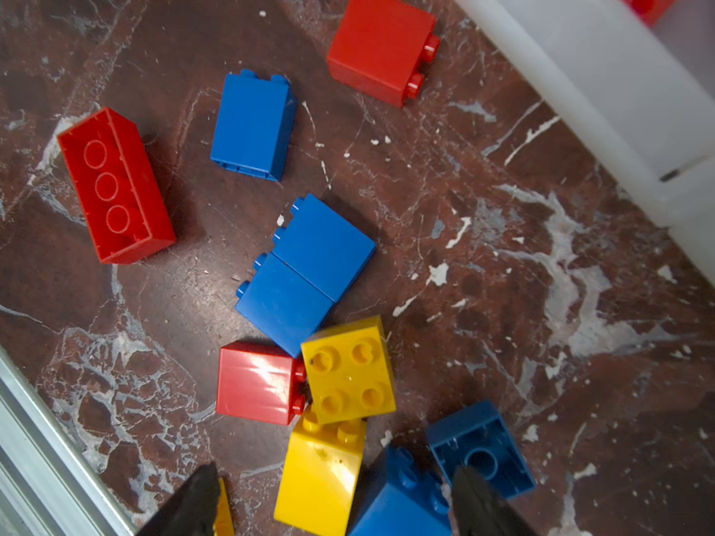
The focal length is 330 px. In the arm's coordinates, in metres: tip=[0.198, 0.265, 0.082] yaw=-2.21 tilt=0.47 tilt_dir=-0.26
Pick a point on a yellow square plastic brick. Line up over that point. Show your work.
Yellow square plastic brick: at (325, 447)
Spot straight below the gripper: (345, 424)
Offset right in the image ≈ -0.010 m
Offset up in the image ≈ -0.012 m
Image right, in the arm's axes = (cos(yaw), sin(yaw)) = (cos(-2.21), sin(-2.21)) = (-0.597, -0.803)
Image up, in the arm's axes = (-sin(yaw), cos(yaw)) = (0.803, -0.597)
Move = offset right · image right + offset up · image up = -0.010 · (-0.597, -0.803) + (-0.012) · (0.803, -0.597) = (-0.004, 0.015) m
Target = tip + move = (0.198, 0.265) + (-0.004, 0.015) = (0.194, 0.280) m
Length of the move = √((-0.004)² + 0.015²) = 0.016 m
Already lined up (within 0.02 m)? 0.016 < 0.02, so yes
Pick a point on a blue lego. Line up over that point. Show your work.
Blue lego: at (257, 103)
Spot straight below the gripper: (345, 424)
Offset right in the image ≈ -0.045 m
Offset up in the image ≈ 0.131 m
Image right, in the arm's axes = (cos(yaw), sin(yaw)) = (cos(-2.21), sin(-2.21)) = (-0.597, -0.803)
Image up, in the arm's axes = (-sin(yaw), cos(yaw)) = (0.803, -0.597)
Move = offset right · image right + offset up · image up = -0.045 · (-0.597, -0.803) + 0.131 · (0.803, -0.597) = (0.132, -0.042) m
Target = tip + move = (0.198, 0.265) + (0.132, -0.042) = (0.330, 0.223) m
Length of the move = √(0.132² + (-0.042)²) = 0.139 m
Already lined up (within 0.02 m)? 0.139 ≥ 0.02, so no
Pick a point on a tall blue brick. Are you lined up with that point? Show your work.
Tall blue brick: at (399, 534)
Spot straight below the gripper: (345, 424)
Offset right in the image ≈ 0.022 m
Offset up in the image ≈ -0.045 m
Image right, in the arm's axes = (cos(yaw), sin(yaw)) = (cos(-2.21), sin(-2.21)) = (-0.597, -0.803)
Image up, in the arm's axes = (-sin(yaw), cos(yaw)) = (0.803, -0.597)
Move = offset right · image right + offset up · image up = 0.022 · (-0.597, -0.803) + (-0.045) · (0.803, -0.597) = (-0.049, 0.009) m
Target = tip + move = (0.198, 0.265) + (-0.049, 0.009) = (0.149, 0.274) m
Length of the move = √((-0.049)² + 0.009²) = 0.050 m
Lined up (within 0.02 m)? 0.050 ≥ 0.02, so no
